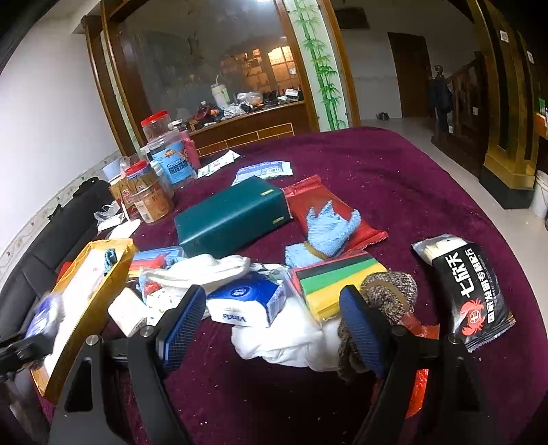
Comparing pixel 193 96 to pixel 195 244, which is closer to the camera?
pixel 195 244

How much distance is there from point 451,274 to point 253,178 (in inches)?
10.86

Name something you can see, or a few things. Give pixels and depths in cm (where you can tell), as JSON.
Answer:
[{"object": "green box", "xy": [229, 216], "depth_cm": 24.4}, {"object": "white cloth", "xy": [284, 342], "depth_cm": 13.4}, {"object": "blue knitted cloth", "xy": [329, 226], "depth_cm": 18.3}, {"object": "black snack packet", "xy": [473, 294]}, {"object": "blue Vinda tissue pack", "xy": [247, 305], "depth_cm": 14.3}, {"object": "round table", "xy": [394, 178], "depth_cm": 31.1}]

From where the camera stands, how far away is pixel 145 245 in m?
0.346

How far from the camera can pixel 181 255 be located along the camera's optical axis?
26.8cm

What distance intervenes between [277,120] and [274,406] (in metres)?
1.216

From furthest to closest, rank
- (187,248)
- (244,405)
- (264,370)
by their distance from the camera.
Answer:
(187,248) → (264,370) → (244,405)

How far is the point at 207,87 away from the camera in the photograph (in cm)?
114.0

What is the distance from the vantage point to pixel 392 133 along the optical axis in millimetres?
491

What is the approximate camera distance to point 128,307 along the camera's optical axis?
0.648ft

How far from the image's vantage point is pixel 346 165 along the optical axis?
1.291ft

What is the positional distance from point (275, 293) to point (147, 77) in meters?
1.817

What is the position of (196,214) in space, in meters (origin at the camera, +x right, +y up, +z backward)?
(-0.101, 0.021, -0.265)

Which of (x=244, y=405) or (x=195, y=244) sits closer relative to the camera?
(x=244, y=405)

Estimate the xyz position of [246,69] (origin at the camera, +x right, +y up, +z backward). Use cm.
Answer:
(-17.2, 102.3, -104.4)

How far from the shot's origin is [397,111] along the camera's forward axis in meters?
3.271

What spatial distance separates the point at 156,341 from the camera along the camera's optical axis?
65 mm

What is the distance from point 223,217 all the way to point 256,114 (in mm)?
1032
